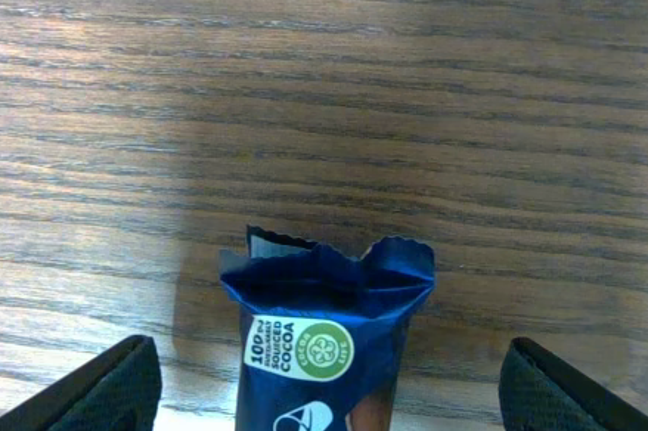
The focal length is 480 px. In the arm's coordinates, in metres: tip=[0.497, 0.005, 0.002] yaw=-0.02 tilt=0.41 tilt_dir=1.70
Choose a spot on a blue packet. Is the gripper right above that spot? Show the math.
Blue packet: at (329, 303)
Spot straight below the gripper: (320, 362)
Gap right in the image ≈ 0.002 m
Gap up in the image ≈ 0.015 m
Image right, in the arm's axes = (cos(yaw), sin(yaw)) = (cos(-0.02), sin(-0.02)) = (1.000, -0.020)
Image up, in the arm's axes = (-sin(yaw), cos(yaw)) = (0.020, 1.000)
Move = gap right · image right + gap up · image up = 0.002 · (1.000, -0.020) + 0.015 · (0.020, 1.000) = (0.002, 0.015) m
Goal = tip + move = (0.497, 0.005) + (0.002, 0.015) = (0.499, 0.020) m
Length of the move = √(0.002² + 0.015²) = 0.015 m
Lined up (within 0.02 m)? 0.015 < 0.02, so yes
